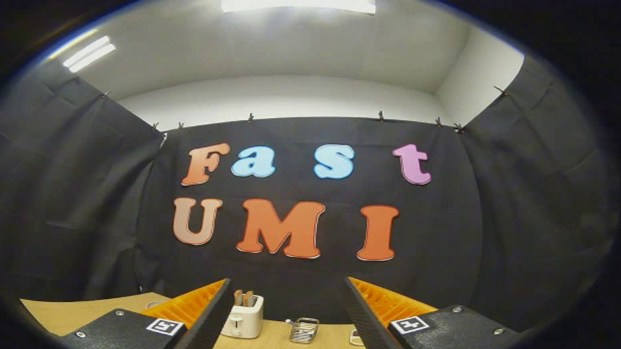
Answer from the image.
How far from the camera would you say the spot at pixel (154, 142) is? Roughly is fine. About 47 in.
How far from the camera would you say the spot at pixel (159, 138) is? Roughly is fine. About 49 in.
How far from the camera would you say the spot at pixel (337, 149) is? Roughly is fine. About 43 in.
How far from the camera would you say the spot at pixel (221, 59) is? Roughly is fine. About 68 in.
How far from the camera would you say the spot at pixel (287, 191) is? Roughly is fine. About 39 in.
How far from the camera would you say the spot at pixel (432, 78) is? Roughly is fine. About 75 in.
